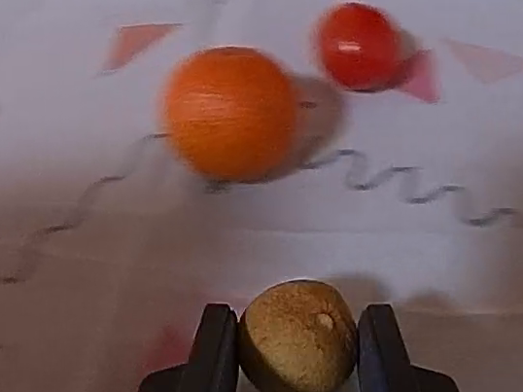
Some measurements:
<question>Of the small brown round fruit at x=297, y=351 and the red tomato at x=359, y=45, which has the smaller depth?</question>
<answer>Pretty sure it's the small brown round fruit.</answer>
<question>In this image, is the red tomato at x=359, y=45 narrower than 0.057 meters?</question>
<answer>Yep.</answer>
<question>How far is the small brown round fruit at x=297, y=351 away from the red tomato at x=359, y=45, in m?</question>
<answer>Just about 0.11 meters.</answer>
